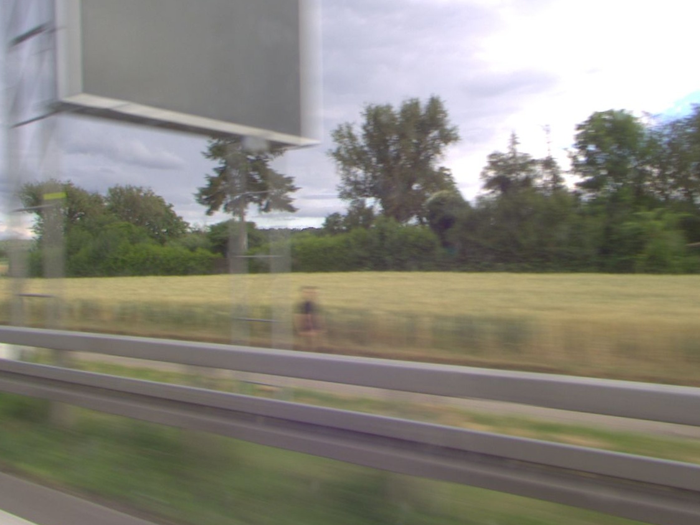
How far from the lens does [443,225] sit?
47.6m

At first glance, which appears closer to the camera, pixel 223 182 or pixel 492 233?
pixel 492 233

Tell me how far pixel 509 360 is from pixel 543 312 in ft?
8.82

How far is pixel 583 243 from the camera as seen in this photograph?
3411 centimetres

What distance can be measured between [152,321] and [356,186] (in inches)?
1483

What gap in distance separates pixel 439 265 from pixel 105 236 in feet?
116

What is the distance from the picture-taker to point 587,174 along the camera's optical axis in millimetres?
40613

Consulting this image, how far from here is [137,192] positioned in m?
77.5

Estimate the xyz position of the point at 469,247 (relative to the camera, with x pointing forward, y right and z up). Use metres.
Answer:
(38.29, 7.66, 0.90)

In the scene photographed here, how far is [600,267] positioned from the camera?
33443mm

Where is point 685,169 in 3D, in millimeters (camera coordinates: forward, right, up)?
(37530, 21588, 5728)

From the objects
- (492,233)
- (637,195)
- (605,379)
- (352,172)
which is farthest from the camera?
(352,172)

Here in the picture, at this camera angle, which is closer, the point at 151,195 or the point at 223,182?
the point at 223,182

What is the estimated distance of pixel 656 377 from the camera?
1088cm

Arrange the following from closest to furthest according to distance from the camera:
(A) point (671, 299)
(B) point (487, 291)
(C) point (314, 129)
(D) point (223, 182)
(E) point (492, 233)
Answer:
(C) point (314, 129)
(A) point (671, 299)
(B) point (487, 291)
(E) point (492, 233)
(D) point (223, 182)

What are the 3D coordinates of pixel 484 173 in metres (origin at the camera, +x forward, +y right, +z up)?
(45.08, 10.12, 6.39)

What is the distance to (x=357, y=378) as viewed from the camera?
13002mm

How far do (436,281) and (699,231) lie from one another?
19414mm

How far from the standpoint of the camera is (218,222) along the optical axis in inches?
2429

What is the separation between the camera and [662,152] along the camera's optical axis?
46.5 m

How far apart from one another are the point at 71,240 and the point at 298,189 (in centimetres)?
2547

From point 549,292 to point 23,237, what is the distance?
15.7m

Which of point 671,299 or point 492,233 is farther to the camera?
point 492,233
